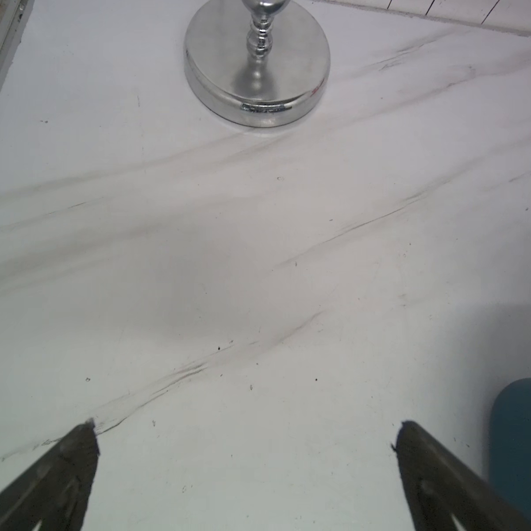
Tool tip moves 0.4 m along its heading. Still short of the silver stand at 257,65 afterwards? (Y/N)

N

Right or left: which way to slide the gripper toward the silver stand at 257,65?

Right, that's it.

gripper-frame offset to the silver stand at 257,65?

Move 0.020 m to the right, 0.119 m up and 0.268 m forward.

